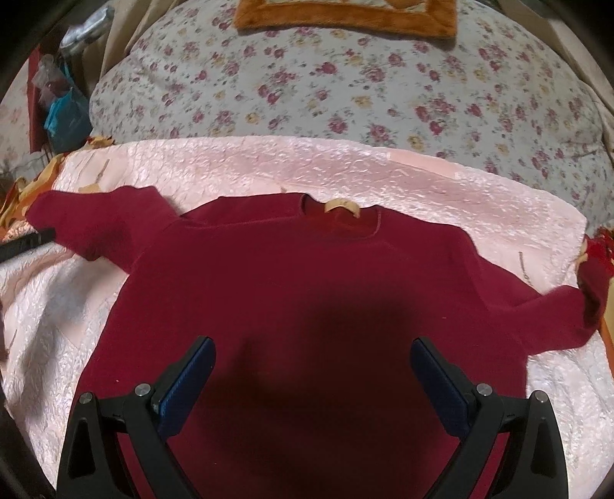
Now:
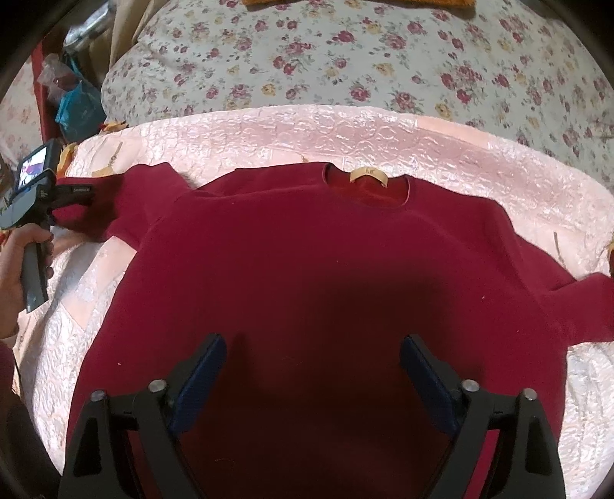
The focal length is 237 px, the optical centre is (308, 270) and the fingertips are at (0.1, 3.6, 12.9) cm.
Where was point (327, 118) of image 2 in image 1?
[306, 150]
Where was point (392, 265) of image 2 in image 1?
[361, 292]
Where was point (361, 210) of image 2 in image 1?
[334, 240]
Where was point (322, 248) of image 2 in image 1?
[299, 277]
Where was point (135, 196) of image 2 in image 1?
[122, 218]
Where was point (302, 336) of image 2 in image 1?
[283, 353]
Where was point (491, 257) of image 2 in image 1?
[452, 281]
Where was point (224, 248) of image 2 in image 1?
[212, 276]
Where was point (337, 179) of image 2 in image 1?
[312, 209]
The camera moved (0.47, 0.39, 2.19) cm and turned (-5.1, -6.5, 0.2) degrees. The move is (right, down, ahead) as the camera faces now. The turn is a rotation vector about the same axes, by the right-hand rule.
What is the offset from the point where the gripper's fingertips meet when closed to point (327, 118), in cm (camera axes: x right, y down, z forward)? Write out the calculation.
Same point in image 1: (306, 150)
Lens distortion: too large to triangulate
Estimated depth ~ 25.4 cm
Right of the camera ~ 2.4 cm
Down from the camera ~ -19.3 cm
From the fingertips = (right, down, depth) - fingertips = (2.4, -19.3, 25.4) - (0.1, 3.6, 12.9) = (2.3, -22.9, 12.5) cm
Is that point where the fingertips would close? no
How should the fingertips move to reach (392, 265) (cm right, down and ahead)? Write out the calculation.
Same point in image 1: (361, 292)
Lens distortion: small
Without the rotation = (361, 292) rotated by (5.1, 6.5, -0.2) degrees = (390, 271)
Shift in y = 271 - 265 = 6 px, too small to triangulate
Estimated depth ~ 15.3 cm
Right of the camera ~ 5.6 cm
Down from the camera ~ -0.4 cm
From the fingertips = (right, down, depth) - fingertips = (5.6, -0.4, 15.3) - (0.1, 3.6, 12.9) = (5.5, -4.0, 2.4) cm
Is that point where the fingertips would close? no
